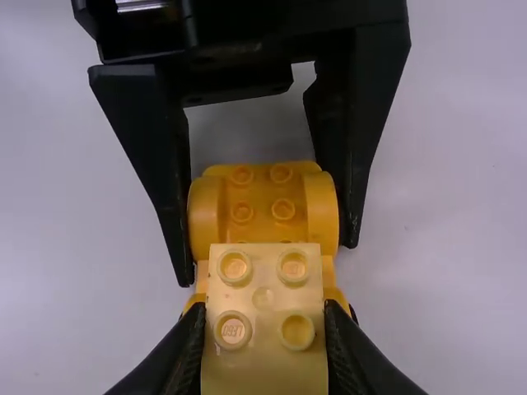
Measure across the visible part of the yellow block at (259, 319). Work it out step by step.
True size ≈ 3.1 cm
Edges: (207, 319), (323, 319)
Size in the image = 323 − 207 = 116 px
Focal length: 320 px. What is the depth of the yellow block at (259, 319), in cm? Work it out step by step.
Distance = focal length × true size ÷ size in the image = 320 × 3.1 ÷ 116 = 8.6 cm
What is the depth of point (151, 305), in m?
0.135
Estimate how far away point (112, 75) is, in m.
0.090
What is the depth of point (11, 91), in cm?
18.7
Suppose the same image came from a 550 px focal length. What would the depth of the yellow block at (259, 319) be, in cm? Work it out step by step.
Distance = focal length × true size ÷ size in the image = 550 × 3.1 ÷ 116 = 14.7 cm
